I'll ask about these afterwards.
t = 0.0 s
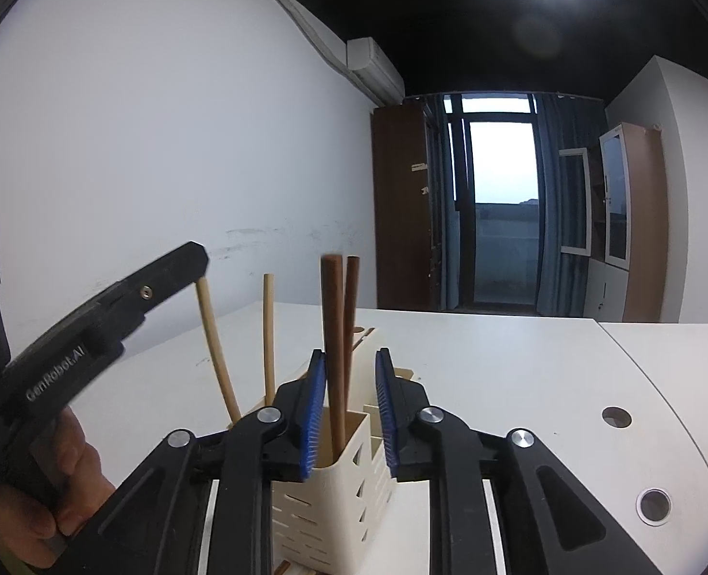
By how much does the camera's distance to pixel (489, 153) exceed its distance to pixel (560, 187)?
Close to 0.40 m.
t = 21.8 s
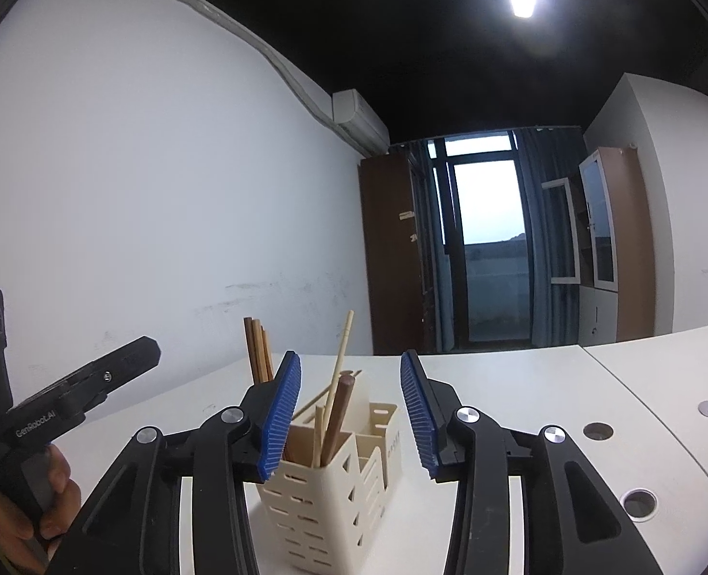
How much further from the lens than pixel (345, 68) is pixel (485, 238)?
Pixel (485, 238) sits 1.04 m further back.
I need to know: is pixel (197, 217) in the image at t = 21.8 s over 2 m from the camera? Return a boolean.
False
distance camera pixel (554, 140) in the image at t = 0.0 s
Pixel (554, 140) in the image at t = 0.0 s sits about 2.04 m away.
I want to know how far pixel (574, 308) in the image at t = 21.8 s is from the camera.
About 2.17 m from the camera.
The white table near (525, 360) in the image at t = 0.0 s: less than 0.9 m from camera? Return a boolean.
True
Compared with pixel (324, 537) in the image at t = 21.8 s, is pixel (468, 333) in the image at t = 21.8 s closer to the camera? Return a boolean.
False
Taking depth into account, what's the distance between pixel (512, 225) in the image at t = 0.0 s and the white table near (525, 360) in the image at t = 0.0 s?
~2.54 m
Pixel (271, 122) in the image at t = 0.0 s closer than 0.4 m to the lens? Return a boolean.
False
